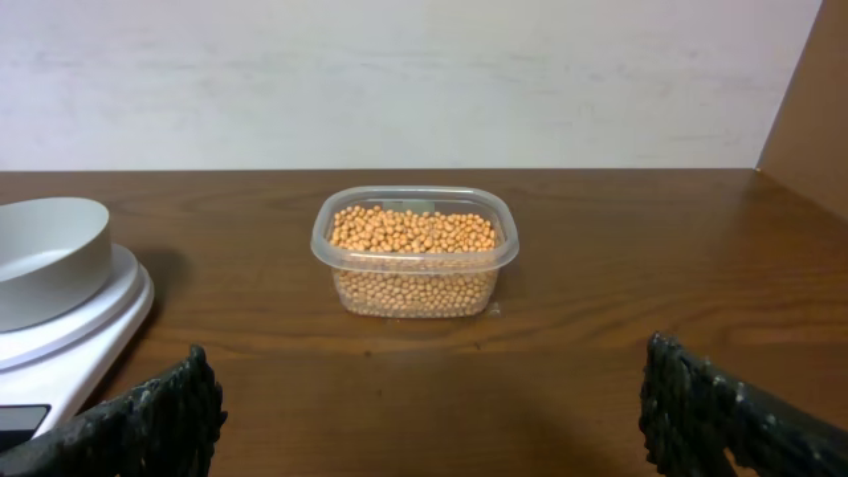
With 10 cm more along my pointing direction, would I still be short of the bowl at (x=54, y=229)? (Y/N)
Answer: Y
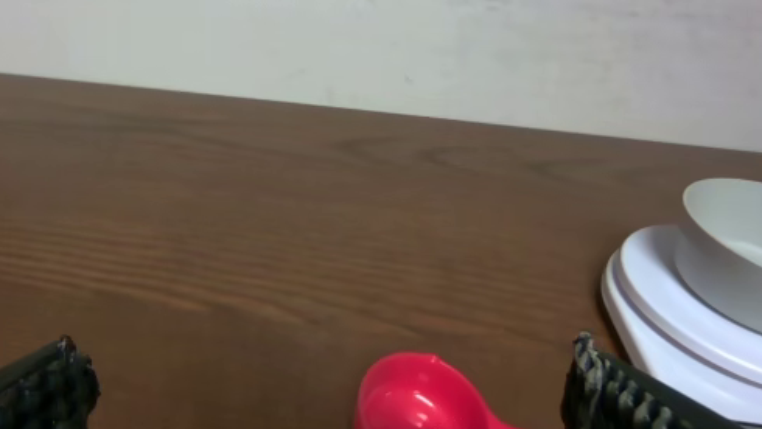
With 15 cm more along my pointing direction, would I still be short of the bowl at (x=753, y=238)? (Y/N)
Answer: Y
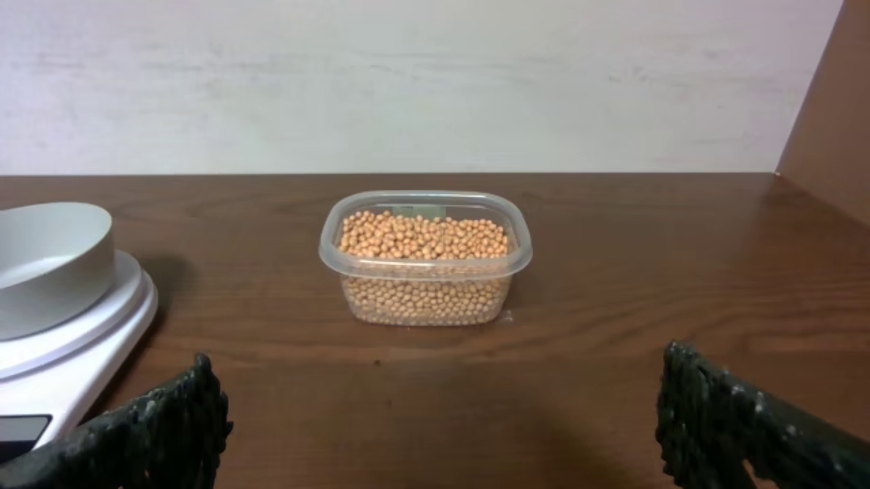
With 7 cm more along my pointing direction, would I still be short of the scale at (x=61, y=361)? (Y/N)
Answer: Y
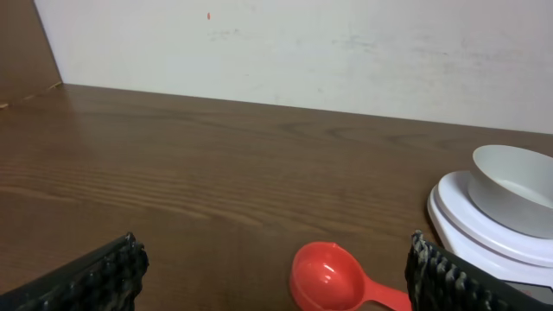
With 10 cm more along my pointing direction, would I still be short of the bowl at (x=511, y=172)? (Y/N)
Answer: Y
